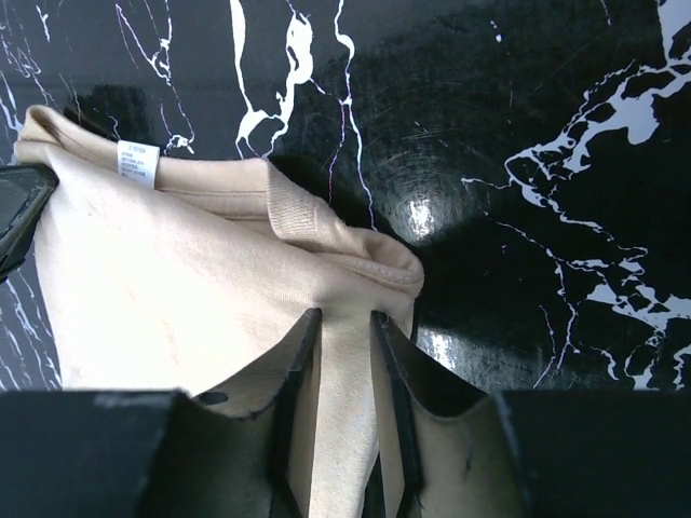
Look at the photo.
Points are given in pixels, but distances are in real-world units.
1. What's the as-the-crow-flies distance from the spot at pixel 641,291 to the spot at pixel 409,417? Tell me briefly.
About 7.8 centimetres, straight-line.
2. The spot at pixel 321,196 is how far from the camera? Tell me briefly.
15.4 centimetres.
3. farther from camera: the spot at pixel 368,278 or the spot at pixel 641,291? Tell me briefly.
My answer is the spot at pixel 368,278.
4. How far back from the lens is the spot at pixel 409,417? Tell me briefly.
I'd estimate 7.3 centimetres.
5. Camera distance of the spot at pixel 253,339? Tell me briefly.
I'd say 17.6 centimetres.
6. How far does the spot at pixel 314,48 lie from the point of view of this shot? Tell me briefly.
Approximately 13.6 centimetres.
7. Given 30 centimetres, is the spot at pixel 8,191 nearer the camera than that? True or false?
true
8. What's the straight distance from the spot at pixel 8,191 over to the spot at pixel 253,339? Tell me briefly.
Roughly 16.2 centimetres in a straight line.
